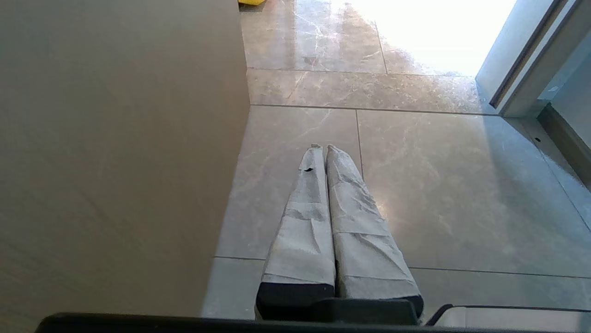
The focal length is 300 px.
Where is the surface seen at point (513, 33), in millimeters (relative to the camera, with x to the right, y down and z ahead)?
(772, -484, 1042)

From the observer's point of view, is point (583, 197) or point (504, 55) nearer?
point (583, 197)

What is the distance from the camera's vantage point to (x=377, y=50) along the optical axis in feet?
4.680

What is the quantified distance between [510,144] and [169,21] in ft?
3.617

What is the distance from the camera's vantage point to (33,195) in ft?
0.824

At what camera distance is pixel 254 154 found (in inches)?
39.18

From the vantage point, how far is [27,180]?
0.803 feet

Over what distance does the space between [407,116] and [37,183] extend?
3.600 ft

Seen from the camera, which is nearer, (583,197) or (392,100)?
(583,197)

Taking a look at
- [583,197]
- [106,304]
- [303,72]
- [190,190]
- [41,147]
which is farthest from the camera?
[303,72]

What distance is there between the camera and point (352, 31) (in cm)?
155.0

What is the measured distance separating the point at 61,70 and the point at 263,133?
2.612ft

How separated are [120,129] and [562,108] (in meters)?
1.315

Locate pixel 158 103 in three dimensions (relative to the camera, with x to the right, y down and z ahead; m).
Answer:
(-0.206, -0.102, 0.454)

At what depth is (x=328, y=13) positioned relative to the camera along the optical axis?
66.47 inches

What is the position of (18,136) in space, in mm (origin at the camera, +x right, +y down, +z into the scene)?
(-216, -27, 235)

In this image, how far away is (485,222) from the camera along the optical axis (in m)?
0.830

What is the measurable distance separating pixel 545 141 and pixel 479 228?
501 mm

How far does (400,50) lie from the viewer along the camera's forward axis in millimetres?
1426

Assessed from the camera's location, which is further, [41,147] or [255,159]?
[255,159]

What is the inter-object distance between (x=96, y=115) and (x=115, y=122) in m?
0.034

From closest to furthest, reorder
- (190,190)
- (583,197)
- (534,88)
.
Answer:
(190,190) < (583,197) < (534,88)

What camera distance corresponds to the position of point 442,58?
1.376 meters
